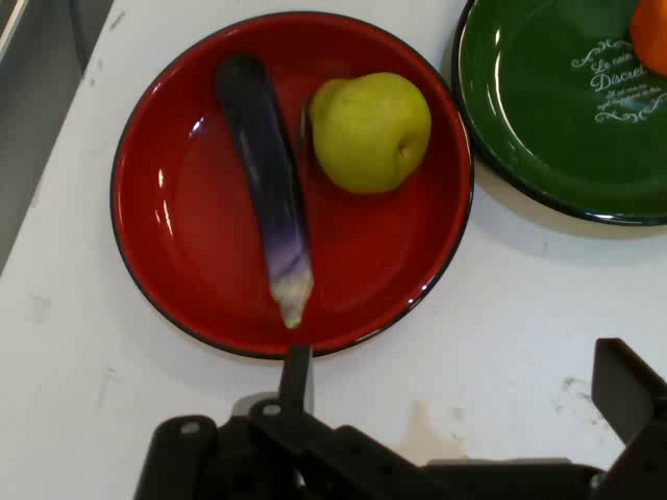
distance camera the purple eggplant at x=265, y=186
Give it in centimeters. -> 41 cm or so.
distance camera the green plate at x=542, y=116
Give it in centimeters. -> 43 cm or so.
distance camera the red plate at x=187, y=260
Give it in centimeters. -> 44 cm or so.
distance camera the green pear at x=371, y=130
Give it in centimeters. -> 38 cm or so.
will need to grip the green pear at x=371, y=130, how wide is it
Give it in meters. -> Best guess: 0.08 m.
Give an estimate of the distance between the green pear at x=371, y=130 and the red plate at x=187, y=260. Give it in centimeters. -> ~16 cm
